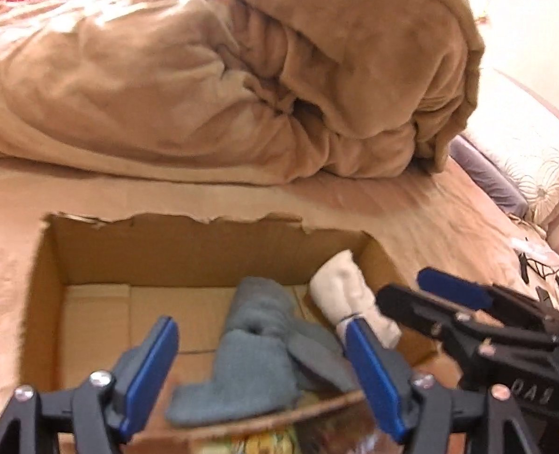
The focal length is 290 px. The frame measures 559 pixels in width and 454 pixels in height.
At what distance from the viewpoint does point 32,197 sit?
0.720ft

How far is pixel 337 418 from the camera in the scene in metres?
0.148

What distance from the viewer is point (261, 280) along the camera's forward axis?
20.6cm

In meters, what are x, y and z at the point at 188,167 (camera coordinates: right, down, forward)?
(-0.106, -0.072, 0.323)

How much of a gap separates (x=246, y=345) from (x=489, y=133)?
1306 millimetres

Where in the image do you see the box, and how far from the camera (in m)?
[177, 247], 0.184 m

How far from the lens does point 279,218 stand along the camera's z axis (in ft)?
0.670

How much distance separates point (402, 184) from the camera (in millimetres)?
558

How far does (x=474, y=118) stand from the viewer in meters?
1.020

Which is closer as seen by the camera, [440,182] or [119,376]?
[119,376]

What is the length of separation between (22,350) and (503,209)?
1.161 metres

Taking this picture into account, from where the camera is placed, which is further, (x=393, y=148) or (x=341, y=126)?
(x=393, y=148)

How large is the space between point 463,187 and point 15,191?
1.031 metres

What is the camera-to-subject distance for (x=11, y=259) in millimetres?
164

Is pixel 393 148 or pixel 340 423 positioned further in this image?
pixel 393 148

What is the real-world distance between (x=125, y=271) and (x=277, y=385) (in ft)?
0.418

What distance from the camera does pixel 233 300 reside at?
199 millimetres

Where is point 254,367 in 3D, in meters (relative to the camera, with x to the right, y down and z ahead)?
(-0.013, 0.080, 0.151)
